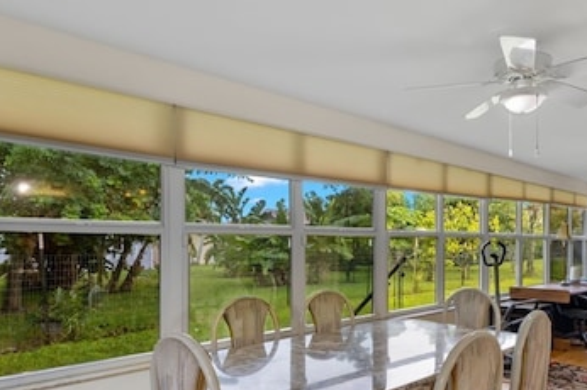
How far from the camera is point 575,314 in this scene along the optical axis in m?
4.85

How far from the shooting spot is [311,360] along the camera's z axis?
7.26ft

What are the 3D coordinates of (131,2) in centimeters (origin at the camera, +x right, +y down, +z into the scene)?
(-70, -84, 234)

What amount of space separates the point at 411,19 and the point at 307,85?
1129 mm

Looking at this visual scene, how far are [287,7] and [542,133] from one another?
3.18 meters

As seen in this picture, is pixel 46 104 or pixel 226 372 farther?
pixel 46 104

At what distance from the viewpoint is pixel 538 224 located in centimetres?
653

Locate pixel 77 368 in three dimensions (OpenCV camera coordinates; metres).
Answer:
(-1.17, 0.97, 2.67)

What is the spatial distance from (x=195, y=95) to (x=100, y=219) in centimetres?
95

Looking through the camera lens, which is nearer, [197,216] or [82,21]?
[82,21]

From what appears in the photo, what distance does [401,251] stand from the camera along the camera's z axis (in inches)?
178

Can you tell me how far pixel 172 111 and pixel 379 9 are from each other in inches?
56.2

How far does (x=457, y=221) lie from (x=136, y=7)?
391 centimetres

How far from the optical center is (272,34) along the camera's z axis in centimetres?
255

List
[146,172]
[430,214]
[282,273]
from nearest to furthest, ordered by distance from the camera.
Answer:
[146,172]
[282,273]
[430,214]

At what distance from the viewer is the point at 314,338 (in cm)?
273

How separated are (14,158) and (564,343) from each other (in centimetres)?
563

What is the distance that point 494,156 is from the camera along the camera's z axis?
540cm

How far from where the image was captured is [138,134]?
113 inches

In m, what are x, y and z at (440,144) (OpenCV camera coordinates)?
(1.54, -0.51, 4.72)

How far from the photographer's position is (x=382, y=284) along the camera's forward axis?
166 inches

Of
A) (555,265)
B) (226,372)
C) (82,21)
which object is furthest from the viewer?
(555,265)

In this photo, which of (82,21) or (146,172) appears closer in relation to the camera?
(82,21)
